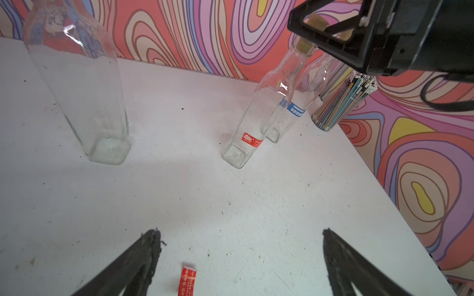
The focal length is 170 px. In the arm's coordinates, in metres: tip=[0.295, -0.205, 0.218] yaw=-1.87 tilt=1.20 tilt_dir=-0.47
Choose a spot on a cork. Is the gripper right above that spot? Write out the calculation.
Cork: pixel (302, 48)
Spot straight below the gripper: (183, 271)
Offset right in the image ≈ 0.063 m
Offset up in the image ≈ 0.190 m
Image right, in the arm's axes = (cos(yaw), sin(yaw)) = (cos(-1.87), sin(-1.87)) = (-0.295, -0.956)
Image up, in the arm's axes = (-sin(yaw), cos(yaw)) = (0.956, -0.295)
Move = offset right × image right + offset up × image up = 0.063 × (-0.295, -0.956) + 0.190 × (0.956, -0.295) = (0.163, -0.116) m
Goal = tip + move = (0.295, -0.205) + (0.163, -0.116) = (0.458, -0.321) m
Length of the move = √(0.163² + (-0.116)²) = 0.200 m
Lined up (within 0.02 m)? 0.200 ≥ 0.02, so no
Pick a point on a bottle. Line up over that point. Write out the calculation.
Bottle: pixel (274, 91)
Spot straight below the gripper: (183, 271)
Offset right in the image ≈ 0.060 m
Offset up in the image ≈ 0.185 m
Image right, in the arm's axes = (cos(yaw), sin(yaw)) = (cos(-1.87), sin(-1.87)) = (-0.295, -0.956)
Image up, in the arm's axes = (-sin(yaw), cos(yaw)) = (0.956, -0.295)
Move = offset right × image right + offset up × image up = 0.060 × (-0.295, -0.956) + 0.185 × (0.956, -0.295) = (0.159, -0.112) m
Goal = tip + move = (0.295, -0.205) + (0.159, -0.112) = (0.454, -0.317) m
Length of the move = √(0.159² + (-0.112)²) = 0.194 m
Lined up already (within 0.02 m)? 0.194 ≥ 0.02, so no
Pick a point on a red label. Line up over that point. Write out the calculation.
Red label: pixel (247, 138)
Spot straight below the gripper: (183, 271)
Offset right in the image ≈ 0.062 m
Offset up in the image ≈ 0.178 m
Image right, in the arm's axes = (cos(yaw), sin(yaw)) = (cos(-1.87), sin(-1.87)) = (-0.295, -0.956)
Image up, in the arm's axes = (-sin(yaw), cos(yaw)) = (0.956, -0.295)
Move = offset right × image right + offset up × image up = 0.062 × (-0.295, -0.956) + 0.178 × (0.956, -0.295) = (0.152, -0.112) m
Goal = tip + move = (0.295, -0.205) + (0.152, -0.112) = (0.447, -0.317) m
Length of the move = √(0.152² + (-0.112)²) = 0.189 m
Lined up already (within 0.02 m)? 0.189 ≥ 0.02, so no
